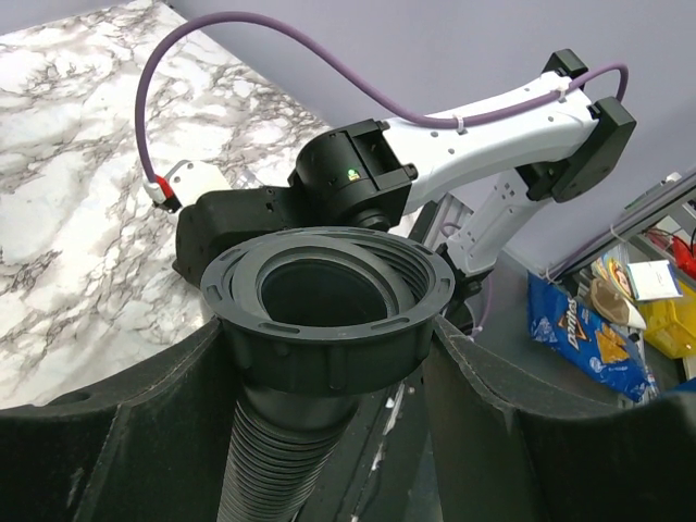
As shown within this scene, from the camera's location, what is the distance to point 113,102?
673 millimetres

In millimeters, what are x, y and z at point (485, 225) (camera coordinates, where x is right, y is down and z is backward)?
(173, -52, -547)

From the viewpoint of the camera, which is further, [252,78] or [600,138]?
[252,78]

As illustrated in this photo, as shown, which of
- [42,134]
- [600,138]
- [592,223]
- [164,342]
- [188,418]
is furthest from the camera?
[592,223]

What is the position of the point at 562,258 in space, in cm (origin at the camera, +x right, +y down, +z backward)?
(46.6, -1.7, -93.1)

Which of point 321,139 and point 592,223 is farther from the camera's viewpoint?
point 592,223

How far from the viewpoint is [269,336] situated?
0.308 ft

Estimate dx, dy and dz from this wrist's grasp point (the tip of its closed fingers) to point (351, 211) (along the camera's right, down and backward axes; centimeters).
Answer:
(0.7, -5.7, -14.7)

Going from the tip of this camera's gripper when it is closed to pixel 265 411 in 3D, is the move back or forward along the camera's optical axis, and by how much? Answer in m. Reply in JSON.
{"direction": "back", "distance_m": 0.032}

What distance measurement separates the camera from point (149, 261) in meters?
0.561

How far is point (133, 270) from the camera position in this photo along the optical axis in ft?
1.785

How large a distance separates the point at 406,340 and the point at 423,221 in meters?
0.796

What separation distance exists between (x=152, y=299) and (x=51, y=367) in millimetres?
129

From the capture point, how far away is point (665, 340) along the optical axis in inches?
103.98

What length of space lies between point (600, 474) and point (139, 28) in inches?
38.64

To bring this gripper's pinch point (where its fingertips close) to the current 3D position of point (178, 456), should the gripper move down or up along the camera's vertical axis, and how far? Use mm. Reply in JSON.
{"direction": "down", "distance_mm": 22}

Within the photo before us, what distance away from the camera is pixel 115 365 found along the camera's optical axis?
477mm

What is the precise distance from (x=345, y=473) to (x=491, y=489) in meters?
0.509

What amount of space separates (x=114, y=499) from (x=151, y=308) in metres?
0.508

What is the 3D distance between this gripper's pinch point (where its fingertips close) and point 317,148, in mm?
195

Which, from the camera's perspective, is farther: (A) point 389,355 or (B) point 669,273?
(B) point 669,273

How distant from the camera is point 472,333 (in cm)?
75.1

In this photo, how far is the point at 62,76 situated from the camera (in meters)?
0.655

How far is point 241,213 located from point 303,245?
0.173 metres

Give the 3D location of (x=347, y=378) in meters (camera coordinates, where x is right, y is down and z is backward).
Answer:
(-0.001, 0.027, -0.100)

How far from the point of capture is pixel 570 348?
0.817 metres

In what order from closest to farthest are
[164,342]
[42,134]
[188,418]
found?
1. [188,418]
2. [164,342]
3. [42,134]
